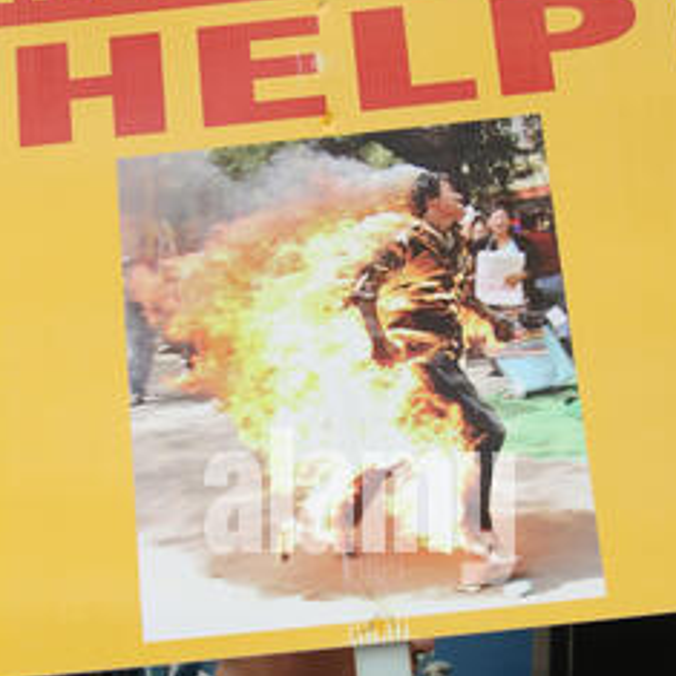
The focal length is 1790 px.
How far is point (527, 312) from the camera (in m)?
1.278
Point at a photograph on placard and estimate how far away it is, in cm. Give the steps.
Position in the image: (355, 381)
Edges: (343, 139), (361, 617)
Size in the image = √((361 - 343)² + (617 - 139)²) = 478 px
True size ≈ 33.8 cm
Distance = focal length × true size / size in the image = 1790 × 33.8 / 478 = 126.6 cm
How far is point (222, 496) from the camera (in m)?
1.243
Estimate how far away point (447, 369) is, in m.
1.274
